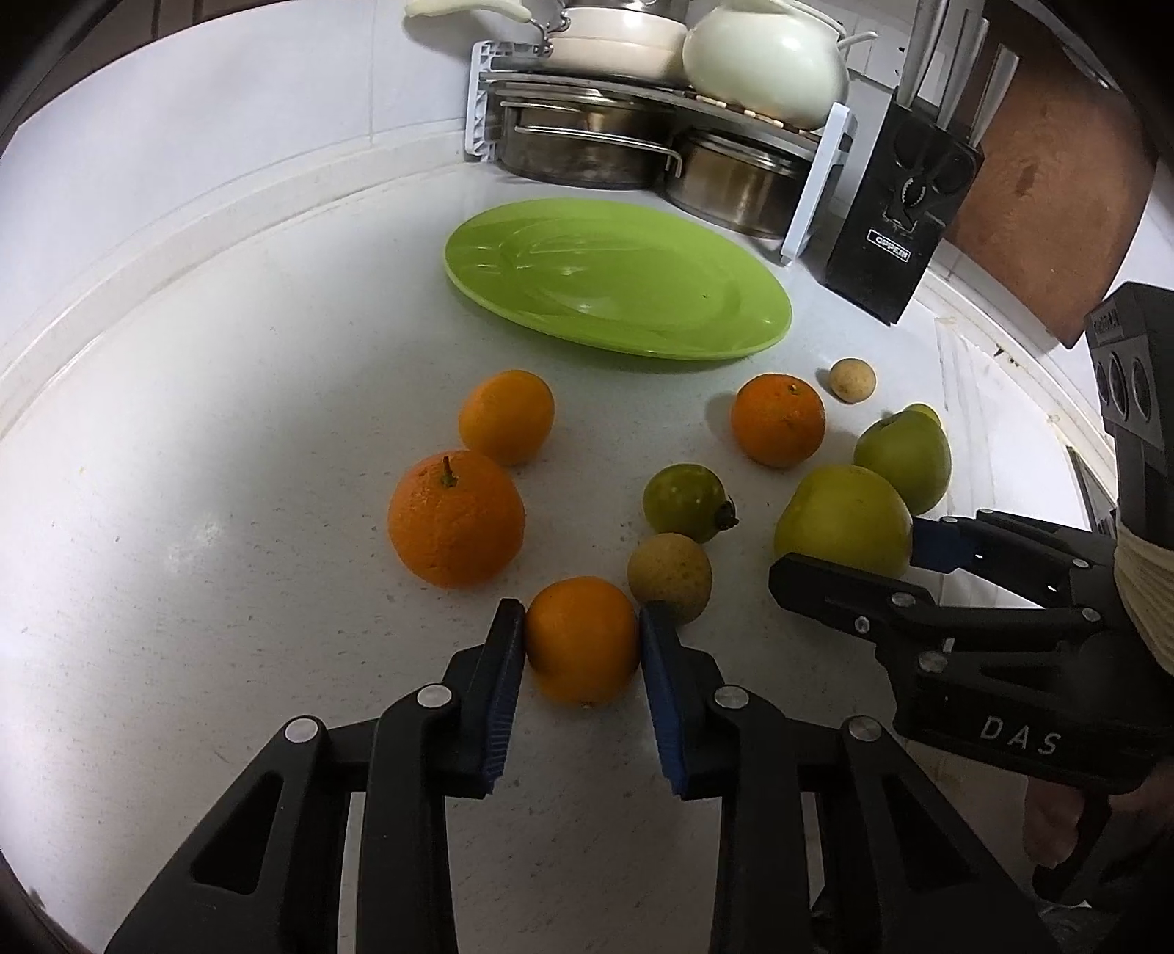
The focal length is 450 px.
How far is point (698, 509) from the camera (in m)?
0.14
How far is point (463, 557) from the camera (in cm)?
11.9
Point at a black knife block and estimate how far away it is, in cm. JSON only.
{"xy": [899, 221], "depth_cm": 25.8}
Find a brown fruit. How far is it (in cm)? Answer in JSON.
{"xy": [668, 578], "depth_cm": 12.7}
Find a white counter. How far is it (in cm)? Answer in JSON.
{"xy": [219, 588], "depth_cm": 12.0}
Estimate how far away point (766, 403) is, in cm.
16.8
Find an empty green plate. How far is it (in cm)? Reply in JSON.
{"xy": [617, 279], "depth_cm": 25.8}
